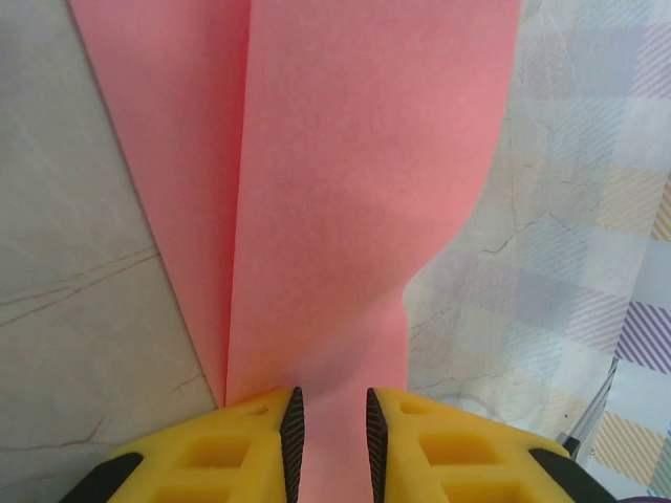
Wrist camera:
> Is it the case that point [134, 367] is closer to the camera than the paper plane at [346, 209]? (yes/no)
yes
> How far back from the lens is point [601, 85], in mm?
203 mm
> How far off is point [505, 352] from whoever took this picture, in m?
0.200 m
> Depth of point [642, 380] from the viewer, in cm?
55.0 cm
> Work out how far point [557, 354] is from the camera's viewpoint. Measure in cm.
28.6 cm
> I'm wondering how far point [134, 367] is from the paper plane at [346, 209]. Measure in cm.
4.9 cm
